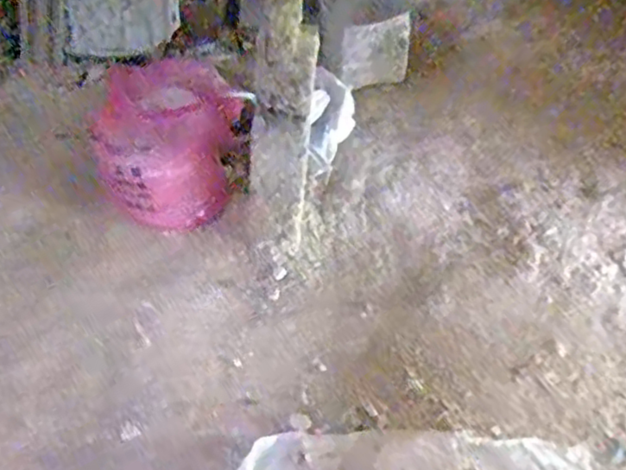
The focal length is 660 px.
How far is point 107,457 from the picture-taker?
1379 mm

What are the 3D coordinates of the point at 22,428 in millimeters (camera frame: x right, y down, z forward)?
(-635, 426, 1394)

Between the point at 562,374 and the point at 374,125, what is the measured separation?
2.968ft

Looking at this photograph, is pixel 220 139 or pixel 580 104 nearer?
pixel 220 139

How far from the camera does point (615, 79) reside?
242.1cm

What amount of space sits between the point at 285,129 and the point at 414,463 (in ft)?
2.52

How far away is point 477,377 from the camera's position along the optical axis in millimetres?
1580

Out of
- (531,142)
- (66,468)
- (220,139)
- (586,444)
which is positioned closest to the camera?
(66,468)

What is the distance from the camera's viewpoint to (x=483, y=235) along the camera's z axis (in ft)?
6.17

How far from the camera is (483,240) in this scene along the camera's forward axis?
186.7 cm

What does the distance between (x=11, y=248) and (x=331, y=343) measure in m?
0.85

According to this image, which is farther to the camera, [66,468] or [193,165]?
[193,165]

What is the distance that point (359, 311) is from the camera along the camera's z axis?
66.79 inches

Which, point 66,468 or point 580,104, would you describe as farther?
point 580,104

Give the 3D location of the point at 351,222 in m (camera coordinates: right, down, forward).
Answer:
(0.101, -0.036, 1.867)

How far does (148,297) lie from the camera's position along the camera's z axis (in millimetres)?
1692

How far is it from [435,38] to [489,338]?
3.918 ft

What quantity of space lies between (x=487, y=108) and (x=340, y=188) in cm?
63.3

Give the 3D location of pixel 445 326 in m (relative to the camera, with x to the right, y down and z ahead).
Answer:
(0.305, 0.214, 1.658)

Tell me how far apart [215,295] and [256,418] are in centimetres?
35.3

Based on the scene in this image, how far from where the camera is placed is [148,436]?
4.655 ft

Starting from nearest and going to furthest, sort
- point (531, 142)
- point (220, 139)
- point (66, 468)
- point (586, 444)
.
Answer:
point (66, 468) < point (586, 444) < point (220, 139) < point (531, 142)

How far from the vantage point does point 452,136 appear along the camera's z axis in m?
2.12
